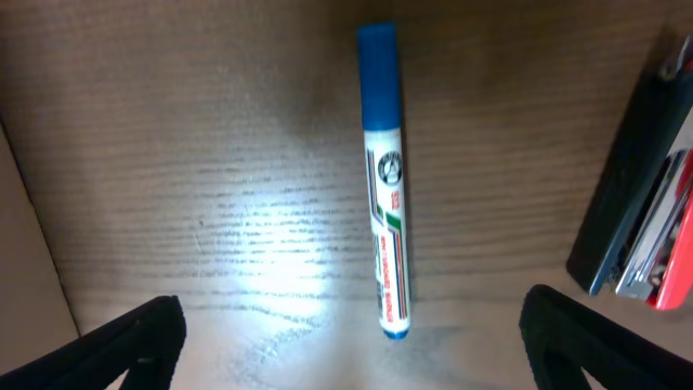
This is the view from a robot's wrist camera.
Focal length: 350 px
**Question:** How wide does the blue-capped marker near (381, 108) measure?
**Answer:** around 1.4 cm

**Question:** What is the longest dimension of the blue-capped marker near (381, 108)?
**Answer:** around 13.6 cm

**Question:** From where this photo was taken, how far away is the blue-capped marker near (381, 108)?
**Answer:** around 13.3 cm

